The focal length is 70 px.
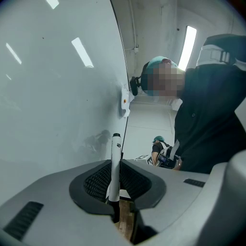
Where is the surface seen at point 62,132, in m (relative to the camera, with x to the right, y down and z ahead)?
(-0.089, 0.014, 0.085)

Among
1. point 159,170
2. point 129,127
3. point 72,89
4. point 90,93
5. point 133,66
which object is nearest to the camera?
point 159,170

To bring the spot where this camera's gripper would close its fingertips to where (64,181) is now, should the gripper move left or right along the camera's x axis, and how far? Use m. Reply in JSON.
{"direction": "left", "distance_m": 0.043}

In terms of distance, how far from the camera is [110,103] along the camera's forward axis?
0.857 ft

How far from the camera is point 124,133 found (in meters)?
0.633

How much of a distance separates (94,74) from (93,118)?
0.348ft

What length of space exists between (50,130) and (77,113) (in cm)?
5.4

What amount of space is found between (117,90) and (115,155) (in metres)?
0.301

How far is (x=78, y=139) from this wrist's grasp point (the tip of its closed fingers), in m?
0.082

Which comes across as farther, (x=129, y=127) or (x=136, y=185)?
(x=129, y=127)

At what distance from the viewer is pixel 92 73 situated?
0.450 ft

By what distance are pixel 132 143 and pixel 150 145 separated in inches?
20.14

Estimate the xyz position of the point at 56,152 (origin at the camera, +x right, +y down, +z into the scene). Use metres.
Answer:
(-0.094, 0.044, 0.074)

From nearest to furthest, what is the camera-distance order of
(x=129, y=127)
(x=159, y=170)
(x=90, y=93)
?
(x=159, y=170) → (x=90, y=93) → (x=129, y=127)

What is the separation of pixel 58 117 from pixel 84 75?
94 millimetres

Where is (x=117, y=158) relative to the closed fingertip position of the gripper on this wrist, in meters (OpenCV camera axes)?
(-0.003, 0.003, 0.001)

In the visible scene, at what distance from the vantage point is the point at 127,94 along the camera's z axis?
1.854 feet

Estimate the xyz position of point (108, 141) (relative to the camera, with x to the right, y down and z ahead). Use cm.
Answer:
(-5.8, 7.2, 27.0)

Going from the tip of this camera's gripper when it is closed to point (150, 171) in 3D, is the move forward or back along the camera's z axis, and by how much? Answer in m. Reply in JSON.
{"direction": "back", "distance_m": 0.040}

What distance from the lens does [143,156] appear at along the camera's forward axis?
30.2cm

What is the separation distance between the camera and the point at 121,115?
1.462 ft

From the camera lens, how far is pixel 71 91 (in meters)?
0.094

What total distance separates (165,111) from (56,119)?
2968 mm

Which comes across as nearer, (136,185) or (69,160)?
(136,185)

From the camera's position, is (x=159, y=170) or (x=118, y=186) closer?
(x=159, y=170)

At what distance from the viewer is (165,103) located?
2587mm

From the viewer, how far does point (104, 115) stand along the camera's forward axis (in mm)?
222
